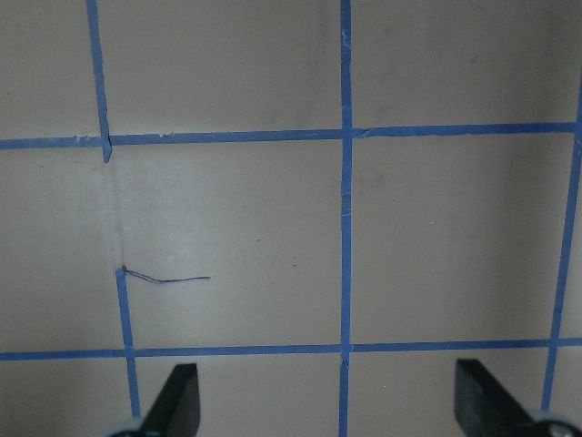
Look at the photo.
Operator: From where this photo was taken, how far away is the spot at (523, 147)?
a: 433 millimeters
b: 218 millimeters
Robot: a
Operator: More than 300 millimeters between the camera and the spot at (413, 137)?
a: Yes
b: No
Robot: a
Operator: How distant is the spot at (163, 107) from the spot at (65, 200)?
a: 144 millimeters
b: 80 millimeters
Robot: a
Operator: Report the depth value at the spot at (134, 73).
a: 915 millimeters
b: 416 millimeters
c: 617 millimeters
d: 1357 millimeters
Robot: b
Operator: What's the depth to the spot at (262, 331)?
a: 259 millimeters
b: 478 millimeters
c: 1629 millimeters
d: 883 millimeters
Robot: b
